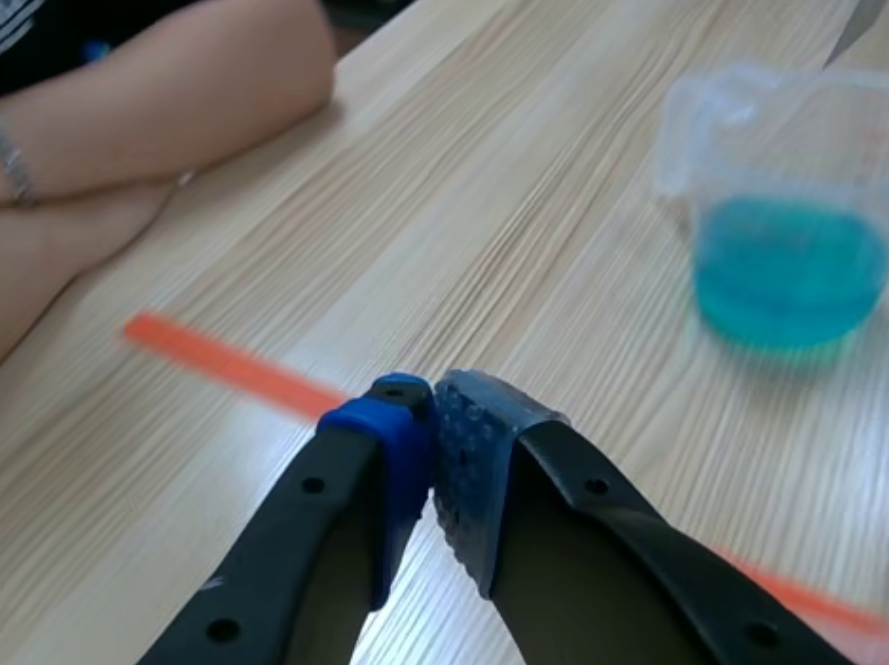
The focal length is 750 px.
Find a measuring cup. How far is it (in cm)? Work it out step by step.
Location: (808, 213)
Edges: (798, 346), (816, 72)
Size in the image = sqrt((816 - 798)^2 + (346 - 72)^2) = 275 px
True size: about 11.6 cm
Depth = focal length * true size / size in the image = 750 * 11.6 / 275 = 31.6 cm
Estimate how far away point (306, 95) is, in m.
0.491
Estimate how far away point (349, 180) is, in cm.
45.0
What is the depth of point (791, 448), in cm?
29.3
